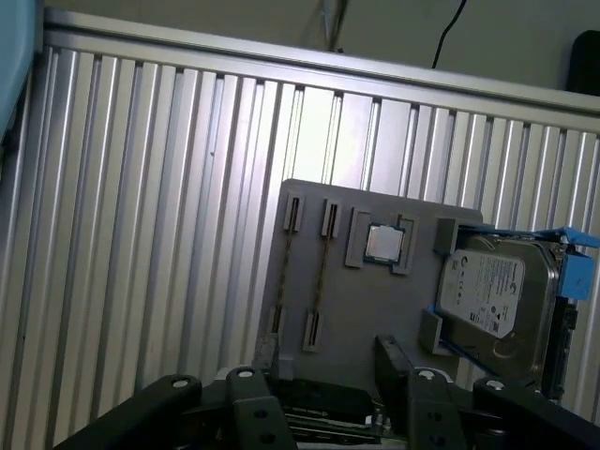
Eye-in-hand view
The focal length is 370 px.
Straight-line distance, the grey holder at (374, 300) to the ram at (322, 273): 5.9 centimetres.
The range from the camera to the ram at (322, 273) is 36.1 centimetres.
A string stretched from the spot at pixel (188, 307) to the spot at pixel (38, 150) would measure 21.2 centimetres.
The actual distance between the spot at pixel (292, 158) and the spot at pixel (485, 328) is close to 22.6 centimetres.
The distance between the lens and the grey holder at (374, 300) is 36.7 centimetres.
